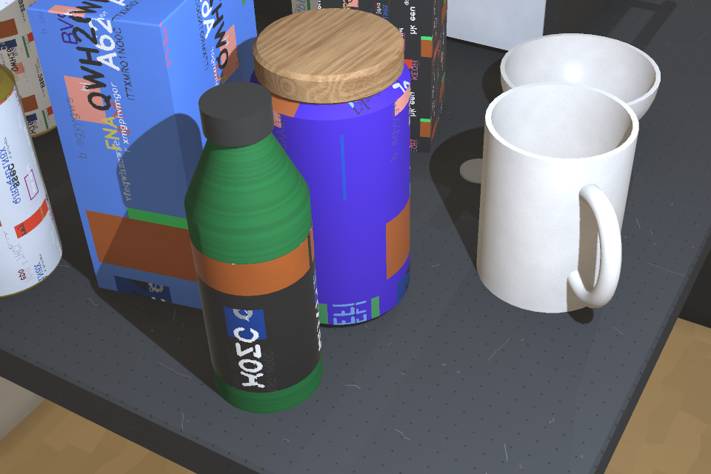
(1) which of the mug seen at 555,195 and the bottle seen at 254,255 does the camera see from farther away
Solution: the mug
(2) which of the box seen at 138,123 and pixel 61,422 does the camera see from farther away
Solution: pixel 61,422
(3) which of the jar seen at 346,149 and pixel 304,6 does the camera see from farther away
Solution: pixel 304,6
